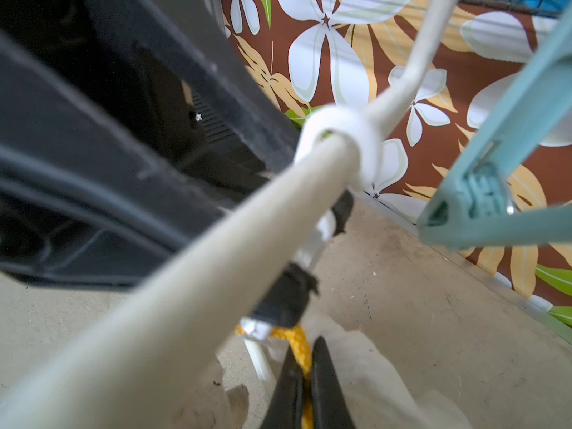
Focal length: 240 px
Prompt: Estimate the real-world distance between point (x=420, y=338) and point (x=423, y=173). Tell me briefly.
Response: The estimated distance from point (x=423, y=173) to point (x=420, y=338) is 213 millimeters.

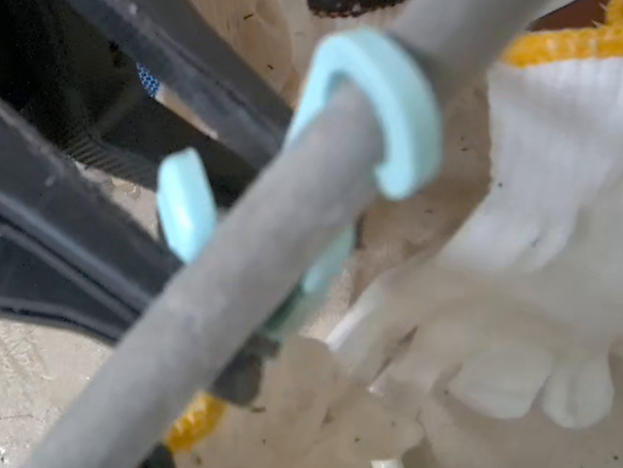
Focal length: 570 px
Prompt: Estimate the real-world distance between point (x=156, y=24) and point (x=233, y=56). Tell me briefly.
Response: The estimated distance from point (x=233, y=56) to point (x=156, y=24) is 12 millimeters.

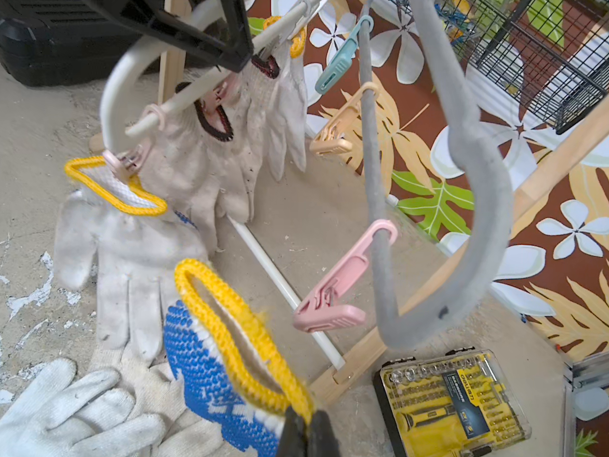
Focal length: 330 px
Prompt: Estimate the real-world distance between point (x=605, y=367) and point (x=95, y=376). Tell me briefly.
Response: The estimated distance from point (x=95, y=376) to point (x=605, y=367) is 770 millimeters.

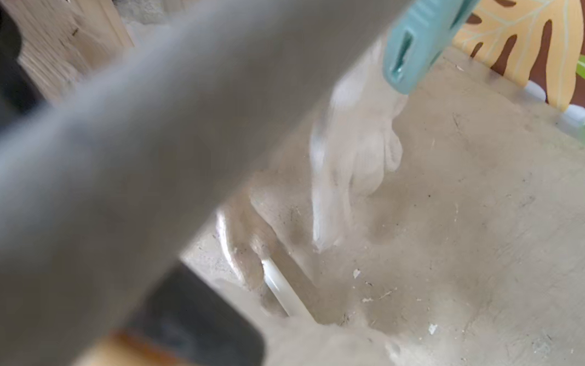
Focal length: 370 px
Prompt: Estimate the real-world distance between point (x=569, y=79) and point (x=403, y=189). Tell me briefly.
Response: The estimated distance from point (x=403, y=189) to point (x=569, y=79) is 199 millimeters.

